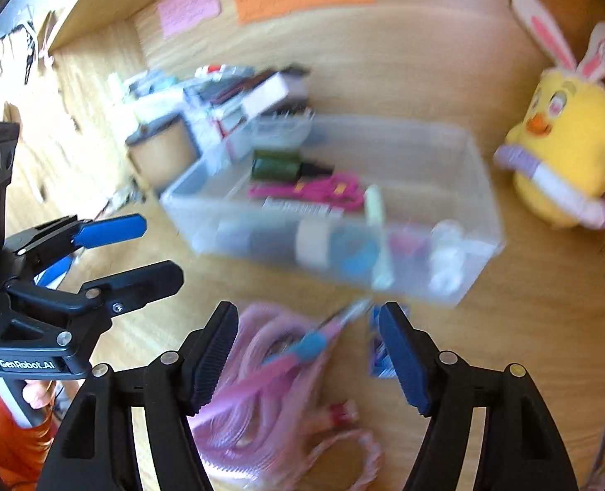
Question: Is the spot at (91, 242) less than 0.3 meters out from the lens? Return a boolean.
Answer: true

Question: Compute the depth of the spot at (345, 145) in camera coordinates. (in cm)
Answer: 26.9

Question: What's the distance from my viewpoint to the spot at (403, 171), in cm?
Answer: 26.4

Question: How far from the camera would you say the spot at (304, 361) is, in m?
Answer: 0.133

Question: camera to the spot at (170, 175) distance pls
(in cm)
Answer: 30.2

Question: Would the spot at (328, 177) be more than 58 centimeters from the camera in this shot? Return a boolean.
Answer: false

